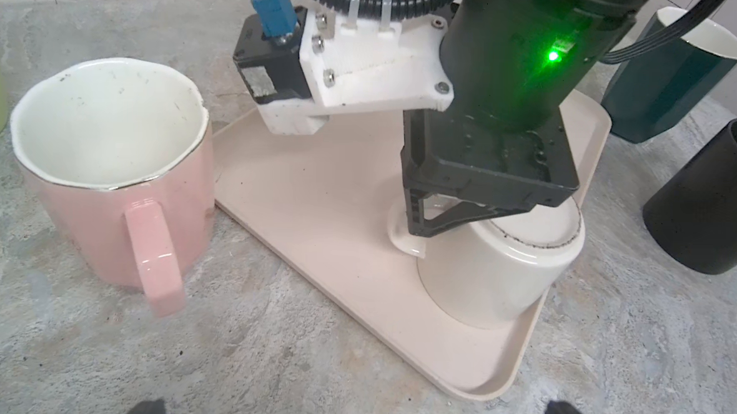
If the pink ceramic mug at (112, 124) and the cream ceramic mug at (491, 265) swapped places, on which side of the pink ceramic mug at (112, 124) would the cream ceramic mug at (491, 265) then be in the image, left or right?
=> left
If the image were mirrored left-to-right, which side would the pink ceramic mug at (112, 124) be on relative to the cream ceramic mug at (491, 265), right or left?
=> right
